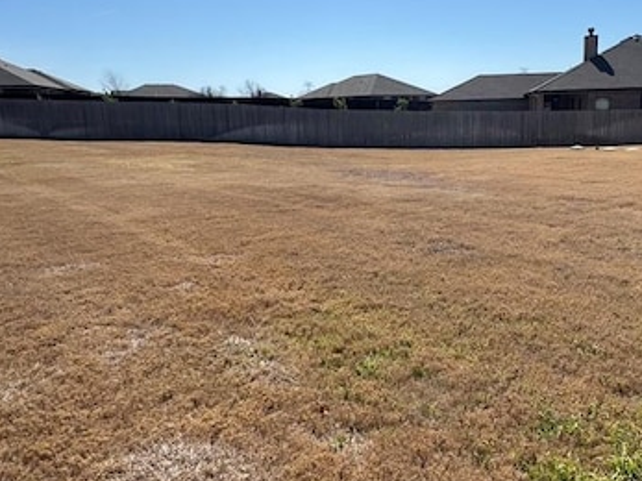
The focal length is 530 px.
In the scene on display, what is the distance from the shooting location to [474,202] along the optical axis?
8.90m

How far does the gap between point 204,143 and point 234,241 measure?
2007cm

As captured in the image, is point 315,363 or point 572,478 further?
point 315,363

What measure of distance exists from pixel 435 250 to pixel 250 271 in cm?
198

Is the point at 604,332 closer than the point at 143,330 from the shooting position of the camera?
Yes

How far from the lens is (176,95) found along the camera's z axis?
51.9 meters

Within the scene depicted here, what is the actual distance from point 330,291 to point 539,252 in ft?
8.03

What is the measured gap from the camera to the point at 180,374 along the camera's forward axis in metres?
3.30

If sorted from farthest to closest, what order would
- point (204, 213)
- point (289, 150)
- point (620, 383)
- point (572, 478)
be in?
point (289, 150), point (204, 213), point (620, 383), point (572, 478)

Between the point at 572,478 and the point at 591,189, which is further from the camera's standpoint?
the point at 591,189

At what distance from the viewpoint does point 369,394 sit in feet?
9.44

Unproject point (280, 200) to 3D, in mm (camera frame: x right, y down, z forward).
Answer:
(-647, -688, 9593)

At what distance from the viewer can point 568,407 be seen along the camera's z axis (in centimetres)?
255

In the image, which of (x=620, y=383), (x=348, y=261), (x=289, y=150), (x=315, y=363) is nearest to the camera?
(x=620, y=383)

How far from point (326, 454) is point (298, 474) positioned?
176mm

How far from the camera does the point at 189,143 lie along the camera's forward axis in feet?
83.7

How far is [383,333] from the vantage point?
3.65m

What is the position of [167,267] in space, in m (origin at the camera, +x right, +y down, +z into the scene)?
(-1.46, 0.27, 5.57)

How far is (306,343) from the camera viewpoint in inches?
142

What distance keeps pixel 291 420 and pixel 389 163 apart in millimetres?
14930

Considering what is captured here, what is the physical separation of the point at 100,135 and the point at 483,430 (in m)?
27.7

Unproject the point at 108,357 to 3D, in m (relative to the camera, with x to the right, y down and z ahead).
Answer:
(-1.30, 0.74, 3.61)

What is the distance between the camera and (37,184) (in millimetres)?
12318
